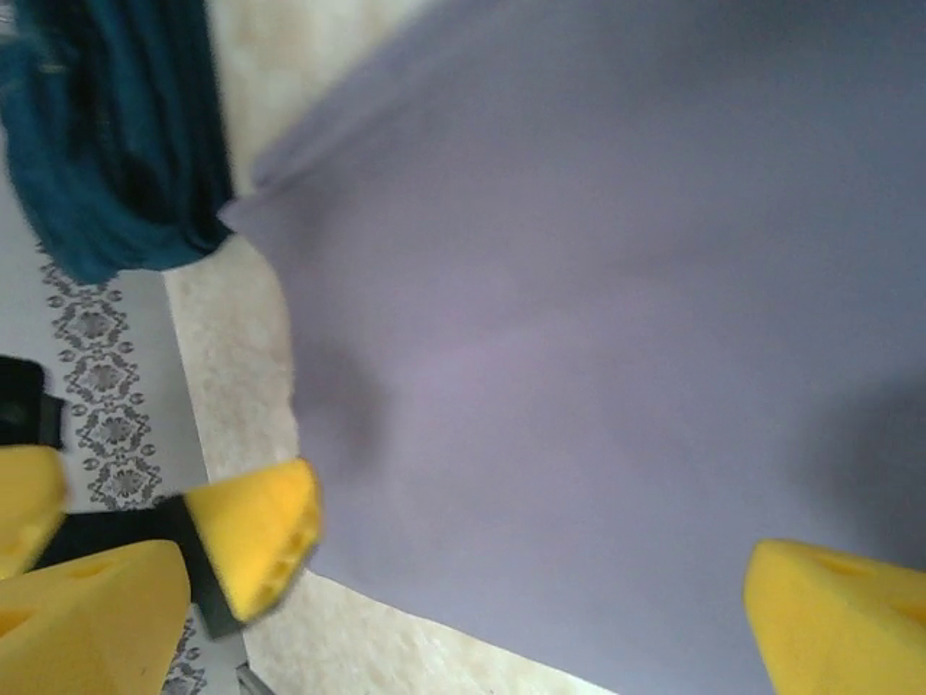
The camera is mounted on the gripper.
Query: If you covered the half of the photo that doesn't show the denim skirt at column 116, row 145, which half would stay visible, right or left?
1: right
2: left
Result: 2
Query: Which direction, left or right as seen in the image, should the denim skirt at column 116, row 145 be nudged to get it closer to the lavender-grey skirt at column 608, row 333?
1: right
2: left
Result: 1
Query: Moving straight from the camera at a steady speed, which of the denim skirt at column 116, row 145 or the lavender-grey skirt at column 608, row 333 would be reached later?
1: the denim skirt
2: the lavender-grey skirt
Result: 1
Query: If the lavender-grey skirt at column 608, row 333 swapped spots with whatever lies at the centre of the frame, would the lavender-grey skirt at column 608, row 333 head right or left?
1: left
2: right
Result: 1
